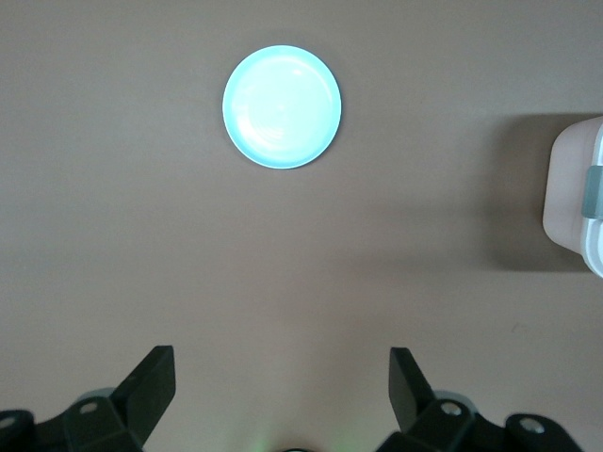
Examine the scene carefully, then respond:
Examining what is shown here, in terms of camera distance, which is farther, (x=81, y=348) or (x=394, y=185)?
(x=81, y=348)

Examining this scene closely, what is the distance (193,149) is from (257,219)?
158 mm

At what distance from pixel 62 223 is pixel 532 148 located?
0.804 meters

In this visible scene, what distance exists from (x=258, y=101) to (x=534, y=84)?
0.432 m

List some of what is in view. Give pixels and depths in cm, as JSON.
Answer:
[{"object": "blue plate", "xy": [282, 106], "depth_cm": 58.1}, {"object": "box", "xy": [575, 198], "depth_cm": 49.9}]

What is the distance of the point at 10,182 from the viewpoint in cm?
62.8

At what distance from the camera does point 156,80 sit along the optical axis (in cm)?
58.7

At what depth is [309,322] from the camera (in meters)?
0.653

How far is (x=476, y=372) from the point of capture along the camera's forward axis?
0.659 metres

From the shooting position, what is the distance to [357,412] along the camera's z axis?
2.243 feet

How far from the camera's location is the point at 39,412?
0.713m

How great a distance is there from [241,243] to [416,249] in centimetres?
30.0

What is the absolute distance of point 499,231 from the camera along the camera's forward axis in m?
0.609

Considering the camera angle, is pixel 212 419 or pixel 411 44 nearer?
pixel 411 44

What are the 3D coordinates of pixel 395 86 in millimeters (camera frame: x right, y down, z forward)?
(143, -227, 573)

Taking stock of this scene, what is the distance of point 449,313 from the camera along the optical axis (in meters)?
0.639

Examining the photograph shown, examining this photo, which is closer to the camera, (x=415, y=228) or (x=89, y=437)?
(x=89, y=437)

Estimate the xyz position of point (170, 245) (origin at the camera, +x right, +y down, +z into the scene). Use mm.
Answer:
(-235, 27, 637)
